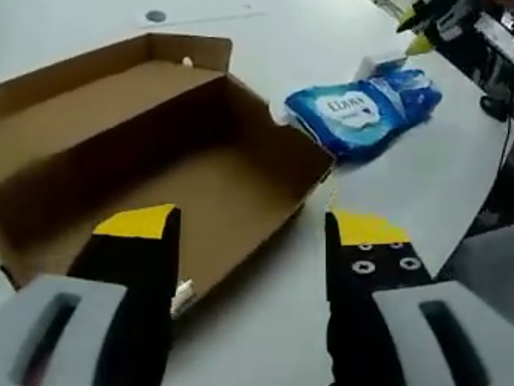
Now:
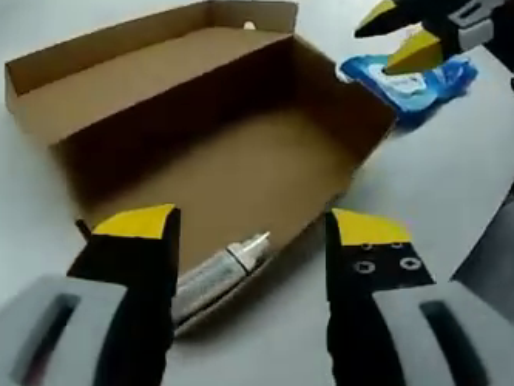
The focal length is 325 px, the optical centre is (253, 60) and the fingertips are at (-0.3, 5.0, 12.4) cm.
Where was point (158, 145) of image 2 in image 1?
[92, 188]
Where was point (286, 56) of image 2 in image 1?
[220, 95]
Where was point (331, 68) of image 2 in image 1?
[265, 109]
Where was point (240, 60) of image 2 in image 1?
[173, 101]
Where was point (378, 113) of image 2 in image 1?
[314, 154]
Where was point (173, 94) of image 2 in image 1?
[107, 136]
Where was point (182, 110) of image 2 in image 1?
[117, 151]
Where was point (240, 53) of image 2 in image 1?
[173, 93]
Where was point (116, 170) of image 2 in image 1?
[49, 213]
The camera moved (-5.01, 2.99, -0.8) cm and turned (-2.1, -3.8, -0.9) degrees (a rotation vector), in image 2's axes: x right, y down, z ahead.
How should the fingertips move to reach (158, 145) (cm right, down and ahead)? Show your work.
Match in image 1: (92, 188)
Lens distortion: too large to triangulate
Estimated depth ≈ 29.7 cm
Right of the camera ≈ -9.2 cm
Down from the camera ≈ 8.2 cm
From the fingertips = (right, down, depth) - fingertips = (-9.2, 8.2, 29.7) - (-0.3, 5.0, 12.4) = (-8.9, 3.2, 17.3) cm
Is that point where the fingertips would close? no
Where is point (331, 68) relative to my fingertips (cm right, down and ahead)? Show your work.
Match in image 1: (265, 109)
Lens distortion: small
With the camera's turn undone = (265, 109) rotated by (2.1, 3.8, 0.9) degrees = (286, 97)
Parallax in x = 286 - 331 = -45 px
Pixels from centre = 286 - 253 = 33 px
Depth = (focal length × move right - pixels from centre × move ahead) / parallax = (325 × (-5.01) - 33 × (-0.8)) / (-45) = (-1628.25 - (-26.4)) / (-45) = -1601.85 / (-45) = 35.6 cm
Right of the camera = (x - centre x) × depth / focal length = (331 - 253) × 35.6 / 325 = 8.5 cm
Down from the camera = (y - centre y) × depth / focal length = (68 - 60) × 35.6 / 325 = 0.9 cm
From the fingertips = (right, down, depth) - fingertips = (8.5, 0.9, 35.6) - (-0.3, 5.0, 12.4) = (8.8, -4.1, 23.2) cm
Is that point where the fingertips would close? no
